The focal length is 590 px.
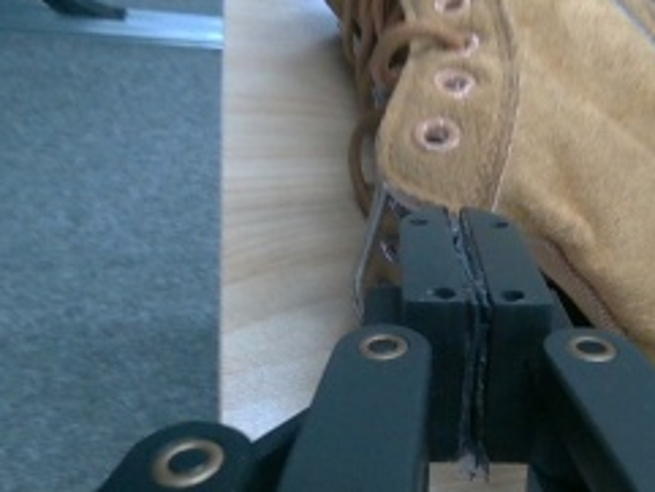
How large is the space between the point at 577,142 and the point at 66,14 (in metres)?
1.26

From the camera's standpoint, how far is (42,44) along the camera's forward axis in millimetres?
1158

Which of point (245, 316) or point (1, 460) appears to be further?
point (1, 460)

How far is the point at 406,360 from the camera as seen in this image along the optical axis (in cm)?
7.3

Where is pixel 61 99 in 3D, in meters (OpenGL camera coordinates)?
(-0.446, 0.249, -1.088)

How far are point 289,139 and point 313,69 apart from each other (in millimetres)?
45

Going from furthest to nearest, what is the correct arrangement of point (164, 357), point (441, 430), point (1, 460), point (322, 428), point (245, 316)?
point (164, 357)
point (1, 460)
point (245, 316)
point (441, 430)
point (322, 428)

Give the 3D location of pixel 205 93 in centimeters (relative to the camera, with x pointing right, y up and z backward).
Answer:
(-21.8, 27.8, -113.6)

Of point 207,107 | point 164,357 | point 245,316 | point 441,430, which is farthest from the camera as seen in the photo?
point 207,107

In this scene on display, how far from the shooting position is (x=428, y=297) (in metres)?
0.08

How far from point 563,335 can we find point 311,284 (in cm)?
12.8

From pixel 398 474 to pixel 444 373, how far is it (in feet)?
0.10

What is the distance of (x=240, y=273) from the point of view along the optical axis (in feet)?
0.65

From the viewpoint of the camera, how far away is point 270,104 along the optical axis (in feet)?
0.81

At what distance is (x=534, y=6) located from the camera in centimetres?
16.4

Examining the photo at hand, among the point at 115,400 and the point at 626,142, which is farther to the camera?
the point at 115,400

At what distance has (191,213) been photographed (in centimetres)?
98.0

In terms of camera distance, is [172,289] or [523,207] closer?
[523,207]

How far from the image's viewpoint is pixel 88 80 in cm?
112.0

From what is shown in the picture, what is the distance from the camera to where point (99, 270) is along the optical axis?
90.7 cm

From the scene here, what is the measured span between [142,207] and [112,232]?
2.40 inches

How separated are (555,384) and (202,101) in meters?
1.12

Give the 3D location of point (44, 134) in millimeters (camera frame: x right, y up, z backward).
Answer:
(-452, 180, -1041)
